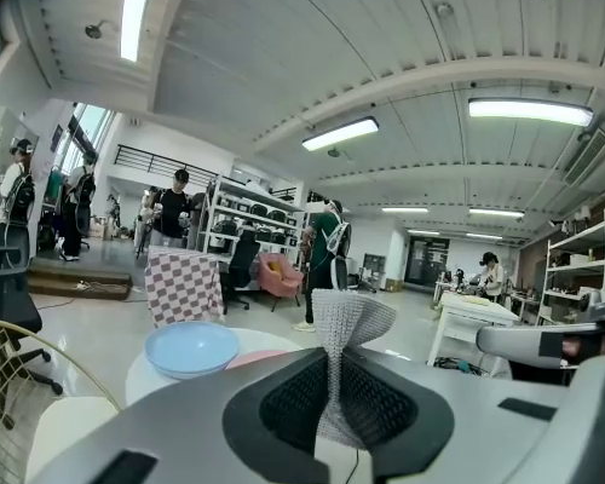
Need to know how much deeper pixel (378, 183) is than pixel (205, 136). (in feet)
Answer:
3.3 ft.
